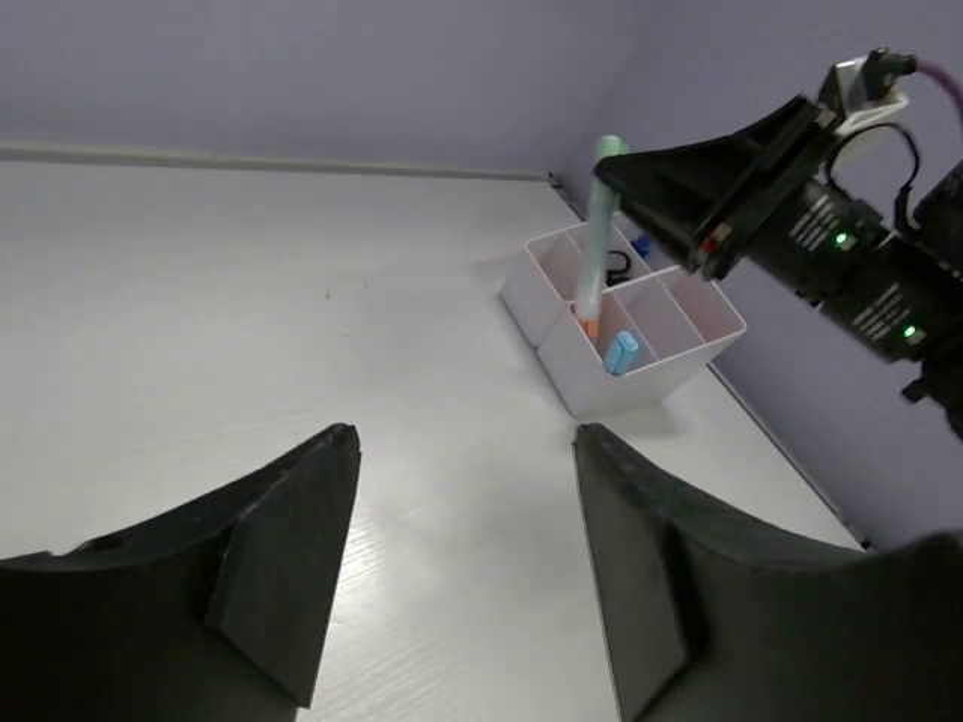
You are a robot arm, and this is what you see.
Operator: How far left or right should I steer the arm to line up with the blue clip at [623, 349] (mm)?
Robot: right: 129
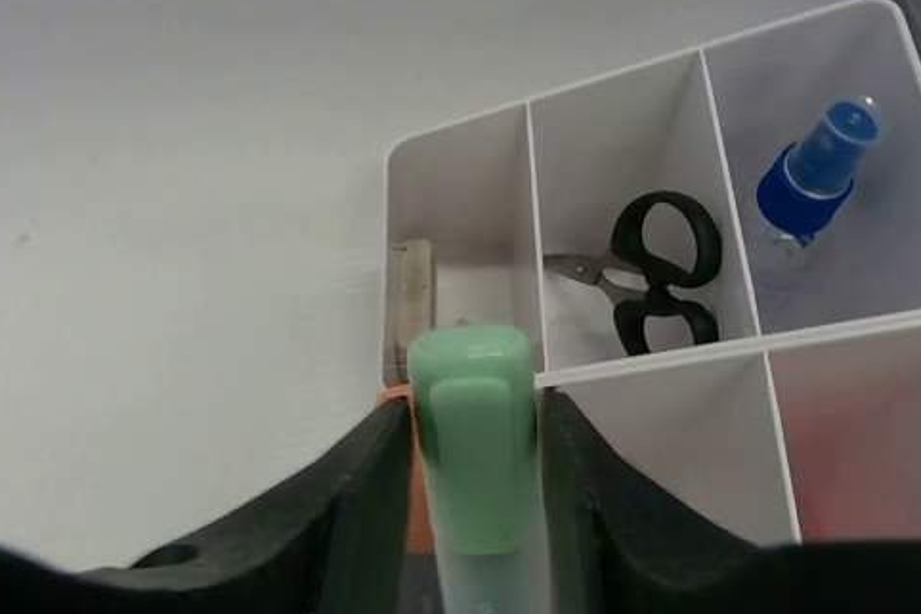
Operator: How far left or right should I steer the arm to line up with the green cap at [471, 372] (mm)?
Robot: left: 1
